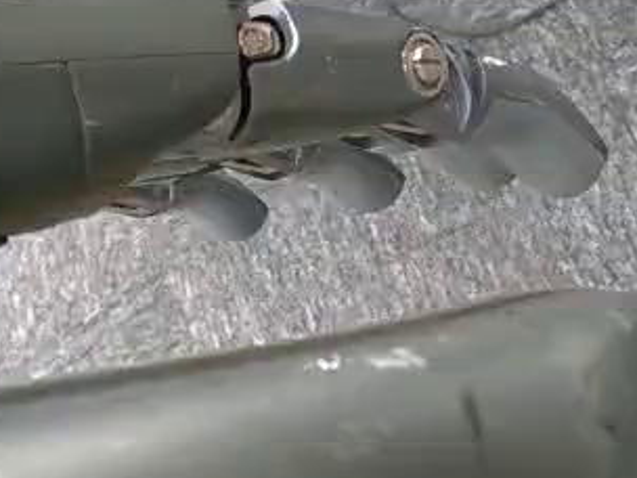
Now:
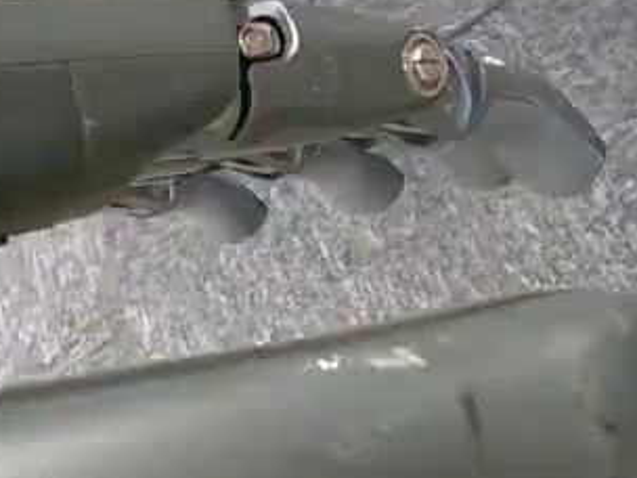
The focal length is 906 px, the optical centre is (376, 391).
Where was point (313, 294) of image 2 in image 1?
[360, 276]
